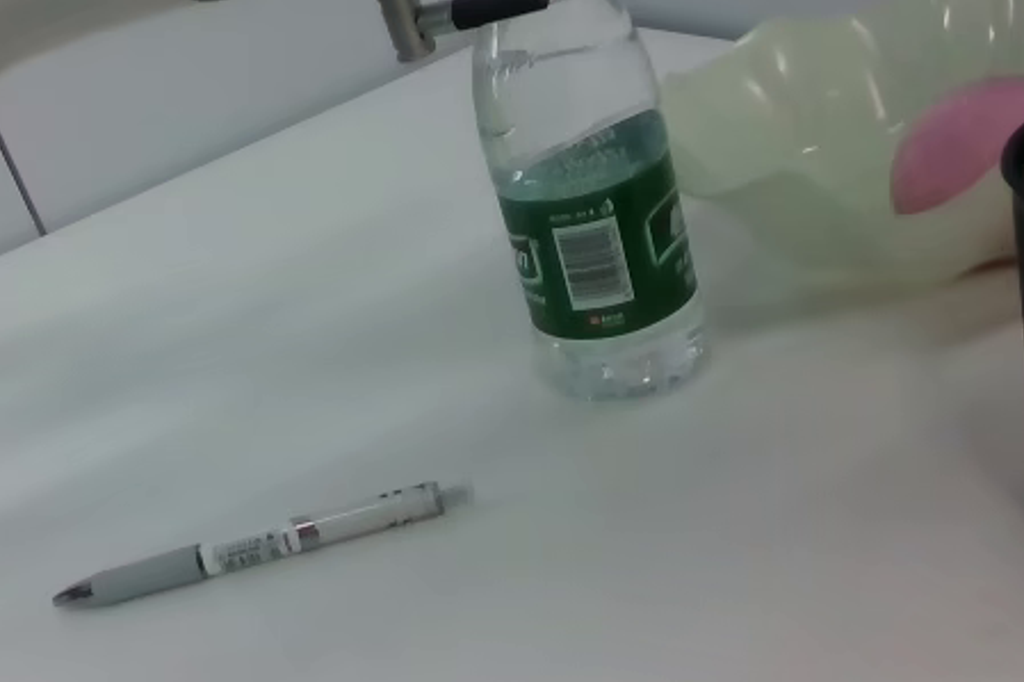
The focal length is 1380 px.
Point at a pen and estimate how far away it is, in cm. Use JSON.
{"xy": [254, 548], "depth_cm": 46.6}
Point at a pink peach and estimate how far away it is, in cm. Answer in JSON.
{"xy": [977, 133], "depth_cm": 47.3}
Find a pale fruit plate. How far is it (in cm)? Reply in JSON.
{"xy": [824, 122], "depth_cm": 60.2}
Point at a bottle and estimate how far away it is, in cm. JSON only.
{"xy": [584, 201], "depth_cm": 45.0}
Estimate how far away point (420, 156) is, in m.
0.794
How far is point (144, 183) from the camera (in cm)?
90.4
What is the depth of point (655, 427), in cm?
46.8
